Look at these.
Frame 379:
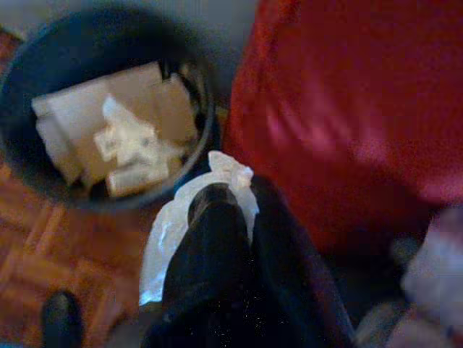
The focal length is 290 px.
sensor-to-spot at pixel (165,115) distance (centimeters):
51.6
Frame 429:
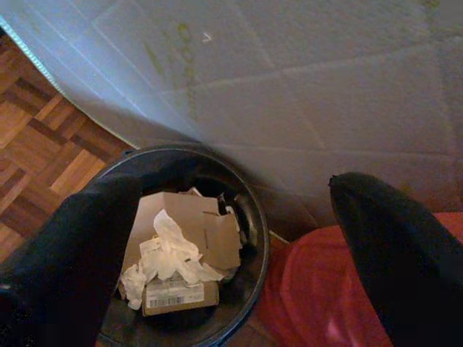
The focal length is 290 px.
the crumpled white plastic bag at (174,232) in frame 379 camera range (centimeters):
9.5
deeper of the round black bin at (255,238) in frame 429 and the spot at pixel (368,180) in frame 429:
round black bin at (255,238) in frame 429
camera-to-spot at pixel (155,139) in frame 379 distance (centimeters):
50.3
